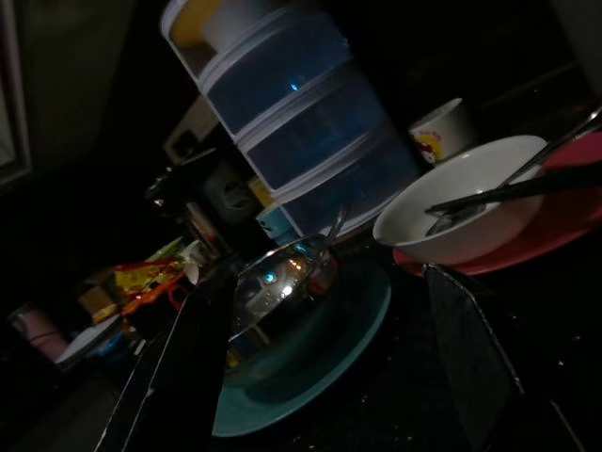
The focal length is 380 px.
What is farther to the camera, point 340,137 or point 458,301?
point 340,137

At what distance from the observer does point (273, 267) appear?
1.288 ft

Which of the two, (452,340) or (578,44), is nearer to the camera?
(452,340)

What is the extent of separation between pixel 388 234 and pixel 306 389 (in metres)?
0.16

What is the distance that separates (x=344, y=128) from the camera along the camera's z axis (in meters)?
0.57

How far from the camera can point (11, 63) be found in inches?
30.09

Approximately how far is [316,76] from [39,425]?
1049 mm

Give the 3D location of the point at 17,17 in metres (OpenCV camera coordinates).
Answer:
(-0.505, -0.349, 0.666)

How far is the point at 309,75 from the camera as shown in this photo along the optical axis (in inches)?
21.62

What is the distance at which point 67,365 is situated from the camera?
1.05 m

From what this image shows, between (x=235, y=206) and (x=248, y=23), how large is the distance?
16.17 inches

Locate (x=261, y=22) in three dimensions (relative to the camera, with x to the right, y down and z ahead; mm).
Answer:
(-54, -256, 497)

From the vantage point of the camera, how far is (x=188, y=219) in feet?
2.71

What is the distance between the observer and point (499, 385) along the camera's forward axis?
0.07 metres

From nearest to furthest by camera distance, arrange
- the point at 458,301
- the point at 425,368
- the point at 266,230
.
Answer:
the point at 458,301
the point at 425,368
the point at 266,230

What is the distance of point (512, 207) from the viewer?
0.26 m

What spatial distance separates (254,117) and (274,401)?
0.43 meters
